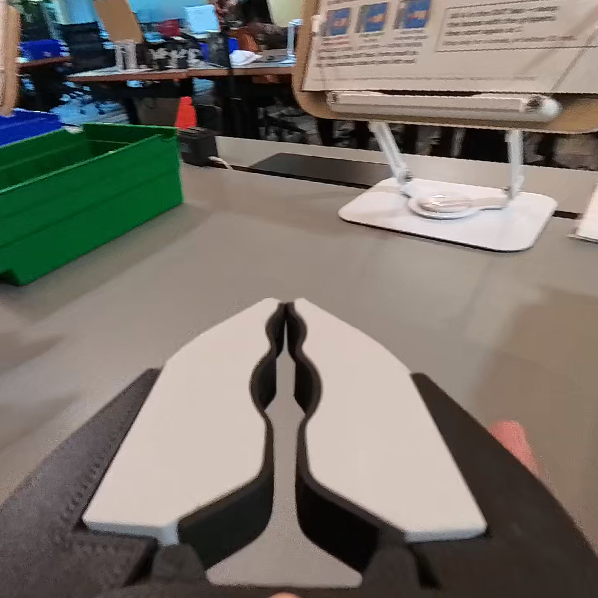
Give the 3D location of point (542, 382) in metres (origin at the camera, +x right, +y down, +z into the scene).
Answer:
(0.167, 0.059, 0.295)

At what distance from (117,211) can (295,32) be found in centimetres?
195.4

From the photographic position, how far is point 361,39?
0.447 metres

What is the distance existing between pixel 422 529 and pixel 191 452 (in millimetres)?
40

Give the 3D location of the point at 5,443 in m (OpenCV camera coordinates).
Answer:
(-0.201, 0.100, 0.280)

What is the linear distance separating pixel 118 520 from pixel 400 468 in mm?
47

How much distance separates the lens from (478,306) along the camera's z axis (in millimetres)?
374

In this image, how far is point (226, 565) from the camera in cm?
20.5

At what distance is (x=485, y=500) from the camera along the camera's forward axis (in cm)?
6.8

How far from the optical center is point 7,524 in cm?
6.1

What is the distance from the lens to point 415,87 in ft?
1.371

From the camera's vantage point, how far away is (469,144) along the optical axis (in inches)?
90.36

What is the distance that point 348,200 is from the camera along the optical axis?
602 millimetres

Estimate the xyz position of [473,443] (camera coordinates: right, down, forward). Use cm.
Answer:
(3.3, 2.7, 7.9)

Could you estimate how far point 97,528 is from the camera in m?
0.061
